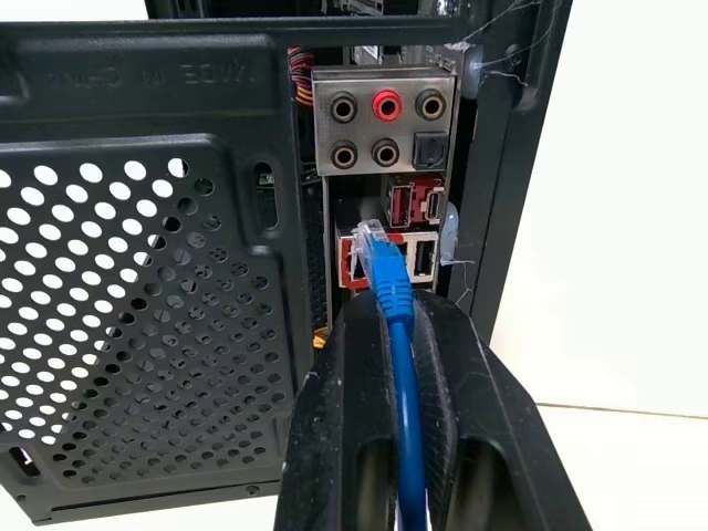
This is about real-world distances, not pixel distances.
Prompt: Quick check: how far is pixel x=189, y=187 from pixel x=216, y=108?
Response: roughly 0.9 in

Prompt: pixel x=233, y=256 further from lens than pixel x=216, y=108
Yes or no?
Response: yes

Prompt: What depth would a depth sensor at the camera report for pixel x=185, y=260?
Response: roughly 5.0 in

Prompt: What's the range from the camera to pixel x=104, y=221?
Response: roughly 4.5 in

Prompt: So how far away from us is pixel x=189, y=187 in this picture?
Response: roughly 4.5 in

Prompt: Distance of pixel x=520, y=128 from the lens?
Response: roughly 4.9 in

